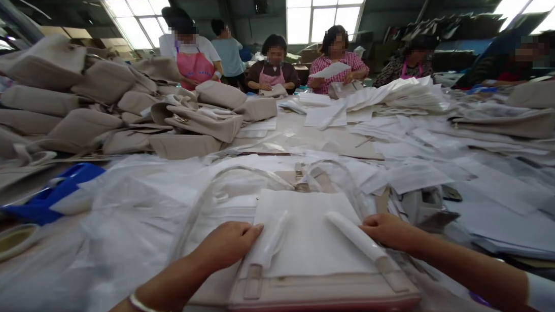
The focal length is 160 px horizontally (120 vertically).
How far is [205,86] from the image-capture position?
0.909 m

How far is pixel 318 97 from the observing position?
1113 millimetres

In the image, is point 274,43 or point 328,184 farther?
point 274,43

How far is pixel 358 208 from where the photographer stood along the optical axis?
0.415 meters

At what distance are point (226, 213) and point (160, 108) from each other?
1.853 feet

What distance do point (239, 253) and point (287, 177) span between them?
310 mm

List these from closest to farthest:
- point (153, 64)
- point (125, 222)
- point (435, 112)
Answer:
point (125, 222)
point (435, 112)
point (153, 64)

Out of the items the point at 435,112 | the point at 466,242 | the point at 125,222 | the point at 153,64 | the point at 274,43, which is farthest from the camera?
the point at 274,43

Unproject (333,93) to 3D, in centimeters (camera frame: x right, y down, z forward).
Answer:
(48.0, -70.4, 128.4)

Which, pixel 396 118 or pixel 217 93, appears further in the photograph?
pixel 217 93

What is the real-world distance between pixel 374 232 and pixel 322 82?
1.595 meters

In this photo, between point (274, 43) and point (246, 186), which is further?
point (274, 43)

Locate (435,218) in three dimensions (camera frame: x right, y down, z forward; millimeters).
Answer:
(351, 183, 335)

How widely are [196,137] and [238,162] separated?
0.202 m

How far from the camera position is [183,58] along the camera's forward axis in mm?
1327

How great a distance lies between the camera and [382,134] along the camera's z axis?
0.740 m

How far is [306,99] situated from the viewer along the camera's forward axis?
3.554ft

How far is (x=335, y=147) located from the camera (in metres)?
0.665

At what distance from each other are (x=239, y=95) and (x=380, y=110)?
0.853 metres

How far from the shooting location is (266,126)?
35.27 inches

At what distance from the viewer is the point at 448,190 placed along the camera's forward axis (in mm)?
443

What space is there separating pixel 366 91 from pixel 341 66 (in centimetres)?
46.0

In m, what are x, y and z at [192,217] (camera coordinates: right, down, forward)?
(-0.203, 0.195, 0.396)
